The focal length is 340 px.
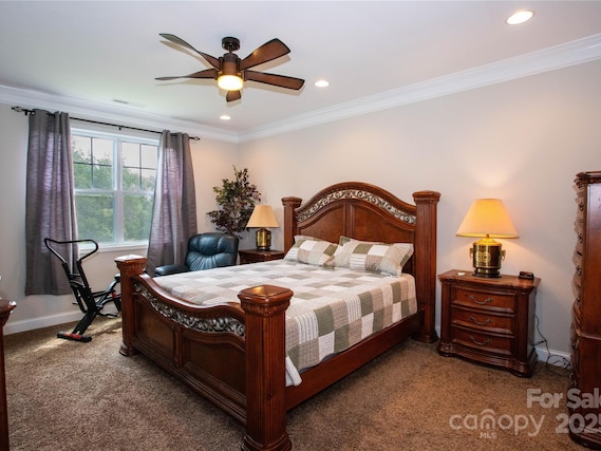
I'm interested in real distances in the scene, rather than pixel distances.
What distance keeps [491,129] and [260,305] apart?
2719 mm

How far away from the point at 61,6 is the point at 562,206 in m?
3.88

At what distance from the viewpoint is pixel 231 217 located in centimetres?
519

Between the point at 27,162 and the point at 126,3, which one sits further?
the point at 27,162

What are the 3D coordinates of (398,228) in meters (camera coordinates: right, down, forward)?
(1.03, 0.03, 3.58)

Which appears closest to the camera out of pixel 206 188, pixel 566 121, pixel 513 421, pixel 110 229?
pixel 513 421

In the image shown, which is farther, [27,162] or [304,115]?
[304,115]

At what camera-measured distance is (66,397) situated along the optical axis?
7.67 feet

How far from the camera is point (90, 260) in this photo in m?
4.14

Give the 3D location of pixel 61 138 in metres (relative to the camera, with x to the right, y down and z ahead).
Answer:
(-2.66, -0.97, 3.78)

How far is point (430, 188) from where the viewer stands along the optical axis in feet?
11.5

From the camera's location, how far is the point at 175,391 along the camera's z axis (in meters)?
2.40

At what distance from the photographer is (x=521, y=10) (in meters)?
2.18

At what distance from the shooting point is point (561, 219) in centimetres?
277

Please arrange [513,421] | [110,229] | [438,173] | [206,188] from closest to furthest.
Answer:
1. [513,421]
2. [438,173]
3. [110,229]
4. [206,188]

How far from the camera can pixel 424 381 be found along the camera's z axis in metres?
2.54

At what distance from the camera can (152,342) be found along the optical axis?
2746 millimetres

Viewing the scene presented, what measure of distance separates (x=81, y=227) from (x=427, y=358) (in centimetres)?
413

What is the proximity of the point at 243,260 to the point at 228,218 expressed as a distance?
0.73m

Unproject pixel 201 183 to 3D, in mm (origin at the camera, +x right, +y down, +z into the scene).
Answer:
(-1504, -640, 5152)

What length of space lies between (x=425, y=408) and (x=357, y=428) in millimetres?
511

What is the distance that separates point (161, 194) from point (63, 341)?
202 centimetres

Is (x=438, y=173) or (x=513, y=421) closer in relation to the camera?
(x=513, y=421)
